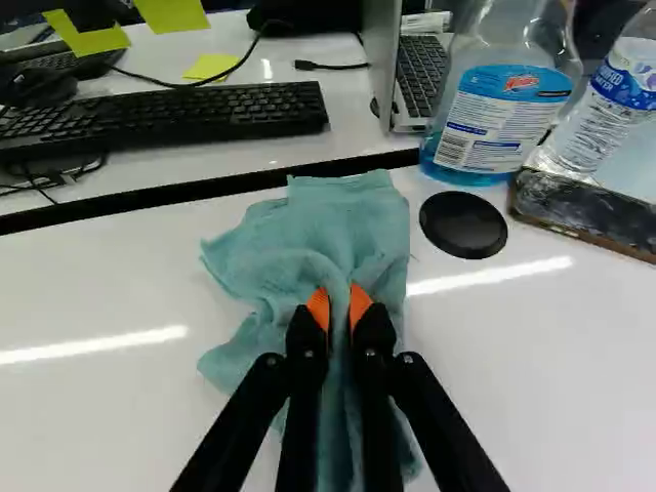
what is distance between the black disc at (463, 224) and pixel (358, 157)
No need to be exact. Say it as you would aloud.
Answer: Fifteen centimetres
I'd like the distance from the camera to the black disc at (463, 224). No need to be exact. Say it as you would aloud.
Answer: Twenty-six centimetres
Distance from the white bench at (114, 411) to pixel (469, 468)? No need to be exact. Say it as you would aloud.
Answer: Twenty-three centimetres
